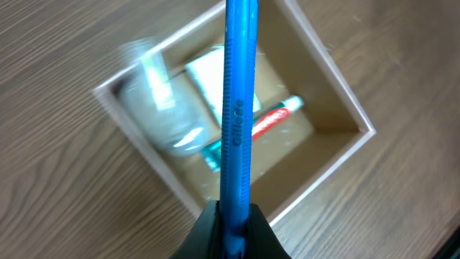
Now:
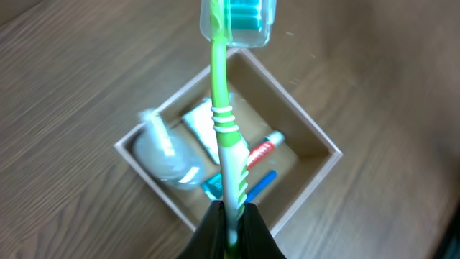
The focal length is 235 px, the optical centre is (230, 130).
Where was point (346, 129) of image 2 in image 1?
[376, 112]
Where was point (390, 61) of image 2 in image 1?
[445, 38]
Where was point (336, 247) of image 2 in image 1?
[339, 237]
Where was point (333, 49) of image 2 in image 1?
[382, 13]
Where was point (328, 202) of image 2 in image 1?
[341, 189]
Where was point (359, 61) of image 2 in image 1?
[408, 33]
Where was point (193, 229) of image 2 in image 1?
[192, 209]
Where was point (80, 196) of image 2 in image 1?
[64, 148]
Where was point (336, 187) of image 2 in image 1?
[352, 174]
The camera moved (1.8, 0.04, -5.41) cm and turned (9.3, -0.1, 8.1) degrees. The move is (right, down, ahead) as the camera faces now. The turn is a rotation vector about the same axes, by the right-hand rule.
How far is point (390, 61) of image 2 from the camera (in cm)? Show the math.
Match in image 1: (445, 38)
Lens distortion: small
With the camera's turn undone = (445, 38) rotated by (-9.3, 0.1, -8.1) degrees = (422, 52)
Parallax in x = 422 - 390 = 32 px
Pixels from centre = 422 - 230 = 192 px
Depth = (focal length * move right - pixels from centre * move ahead) / parallax = (235 * 1.8 - 192 * (-5.41)) / 32 = (423 - (-1038.72)) / 32 = 1461.72 / 32 = 45.7 cm
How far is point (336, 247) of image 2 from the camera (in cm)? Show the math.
Match in image 1: (339, 237)
Lens distortion: small
With the camera's turn undone = (339, 237) rotated by (-9.3, 0.1, -8.1) degrees = (367, 268)
Parallax in x = 367 - 336 = 31 px
Pixels from centre = 367 - 230 = 137 px
Depth = (focal length * move right - pixels from centre * move ahead) / parallax = (235 * 1.8 - 137 * (-5.41)) / 31 = (423 - (-741.17)) / 31 = 1164.17 / 31 = 37.6 cm
